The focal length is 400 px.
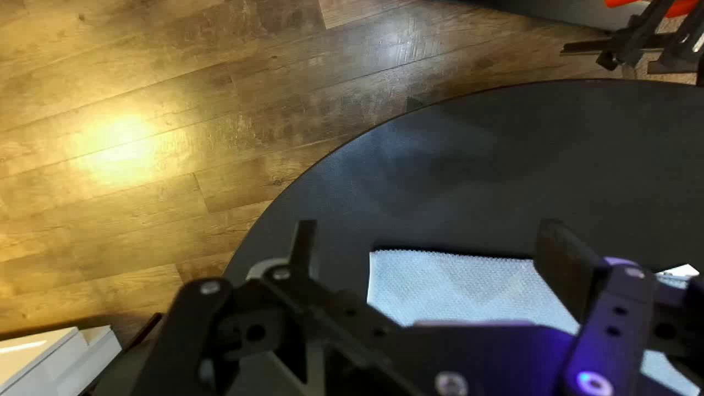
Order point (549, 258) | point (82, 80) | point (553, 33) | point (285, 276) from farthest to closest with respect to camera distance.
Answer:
point (82, 80) > point (553, 33) > point (549, 258) > point (285, 276)

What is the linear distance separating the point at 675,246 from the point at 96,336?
1.890m

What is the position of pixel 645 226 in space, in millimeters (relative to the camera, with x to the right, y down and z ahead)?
(335, 32, 466)

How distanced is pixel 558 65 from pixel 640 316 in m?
1.203

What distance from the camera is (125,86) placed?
129.7 centimetres

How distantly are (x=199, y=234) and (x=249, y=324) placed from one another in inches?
56.41

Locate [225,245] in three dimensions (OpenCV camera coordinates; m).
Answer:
(-0.462, 0.165, 1.445)

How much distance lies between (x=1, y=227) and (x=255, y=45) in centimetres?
125.1

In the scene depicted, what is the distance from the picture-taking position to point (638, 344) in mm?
81

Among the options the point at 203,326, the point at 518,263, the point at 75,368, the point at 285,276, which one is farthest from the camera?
the point at 75,368

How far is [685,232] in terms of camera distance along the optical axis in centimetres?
46.1

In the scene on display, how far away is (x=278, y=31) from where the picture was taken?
117.2 centimetres

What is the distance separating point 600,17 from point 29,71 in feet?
5.574

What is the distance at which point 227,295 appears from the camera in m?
0.105

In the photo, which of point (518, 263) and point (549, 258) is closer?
point (549, 258)

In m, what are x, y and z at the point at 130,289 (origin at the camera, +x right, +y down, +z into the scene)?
(-0.867, 0.347, 1.566)

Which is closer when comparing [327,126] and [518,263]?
[518,263]

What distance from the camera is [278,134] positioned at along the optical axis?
4.205ft

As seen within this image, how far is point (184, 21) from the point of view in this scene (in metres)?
1.199

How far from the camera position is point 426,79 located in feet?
3.827

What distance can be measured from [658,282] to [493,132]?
1.190ft

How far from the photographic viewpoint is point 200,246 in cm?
145.9

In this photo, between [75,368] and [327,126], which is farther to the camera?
[75,368]
